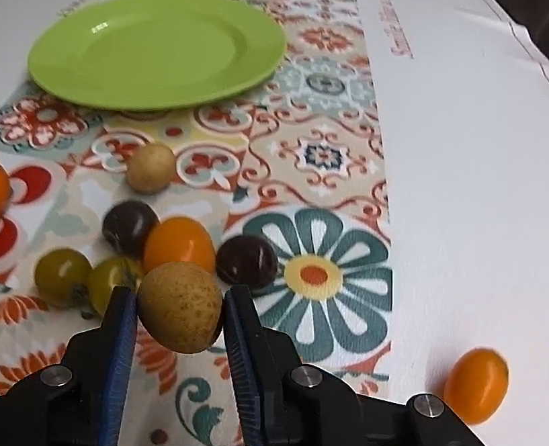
depth of the surface at 68,412: 2.7 in
closer to viewer the surface at 180,412 vs the surface at 171,103: the surface at 180,412
est. distance the surface at 75,278 to the surface at 68,412: 4.3 in
camera-to-surface at 316,39 distance: 15.0 in
dist the surface at 180,412 to the surface at 160,251: 2.8 in
